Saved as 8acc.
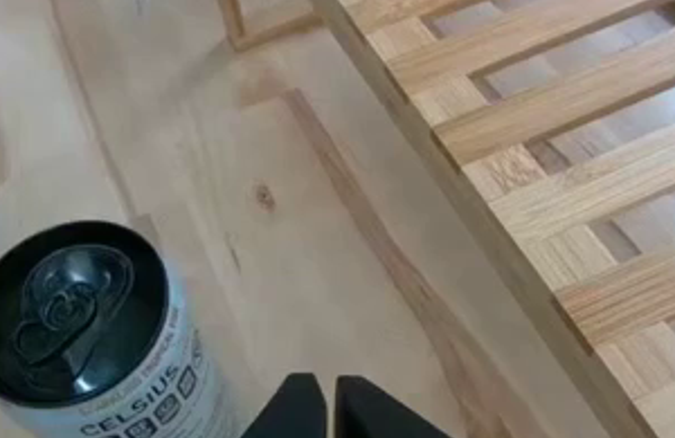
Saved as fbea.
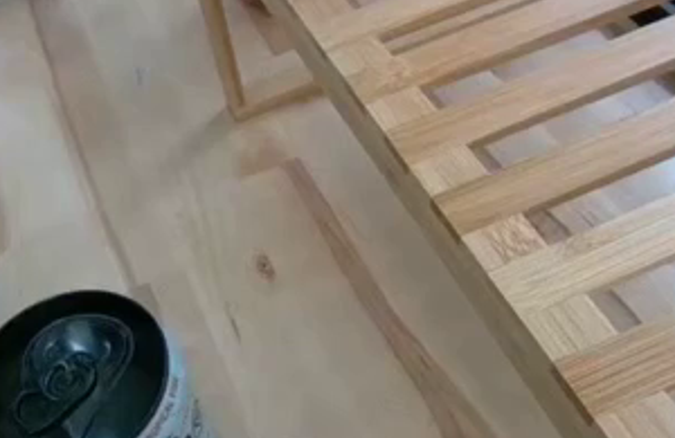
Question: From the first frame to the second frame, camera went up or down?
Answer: Up

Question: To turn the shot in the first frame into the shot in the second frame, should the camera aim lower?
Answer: No

